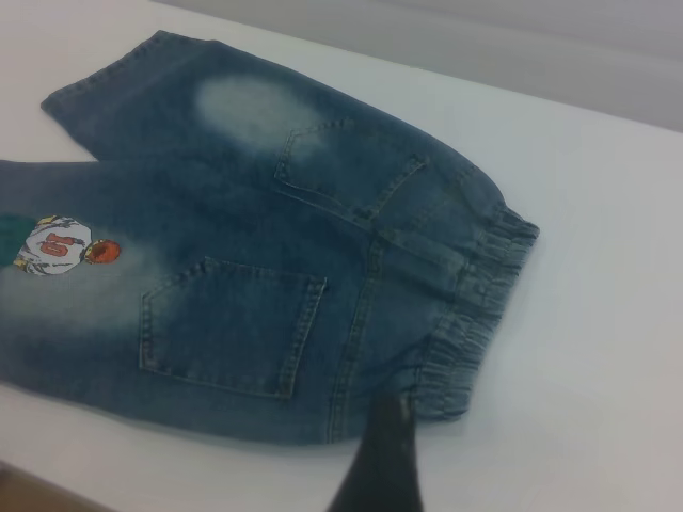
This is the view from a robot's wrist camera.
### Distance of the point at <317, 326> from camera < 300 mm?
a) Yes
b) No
b)

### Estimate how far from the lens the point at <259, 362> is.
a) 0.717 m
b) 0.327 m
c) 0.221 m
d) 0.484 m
d)

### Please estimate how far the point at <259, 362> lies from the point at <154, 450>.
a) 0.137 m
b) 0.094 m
b)

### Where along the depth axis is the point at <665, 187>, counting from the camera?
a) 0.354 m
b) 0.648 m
b)

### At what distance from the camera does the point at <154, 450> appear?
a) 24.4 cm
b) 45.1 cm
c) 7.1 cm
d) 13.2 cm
b)

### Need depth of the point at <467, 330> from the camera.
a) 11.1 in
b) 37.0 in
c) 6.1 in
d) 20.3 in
d)

